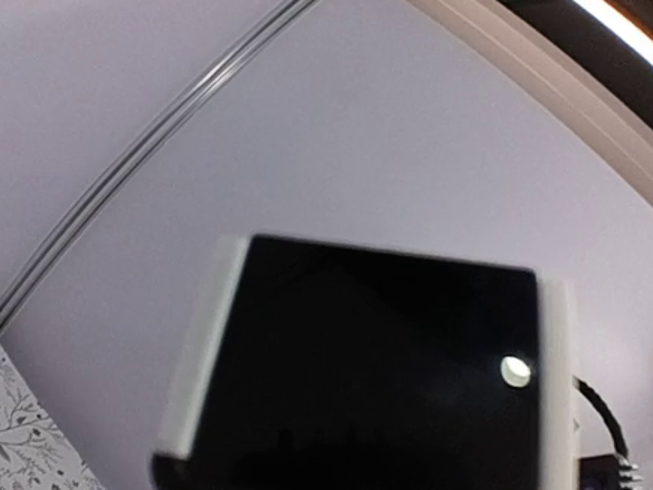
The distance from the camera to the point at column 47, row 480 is 23 inches.
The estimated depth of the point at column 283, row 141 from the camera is 32 inches.
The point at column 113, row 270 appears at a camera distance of 31 inches.
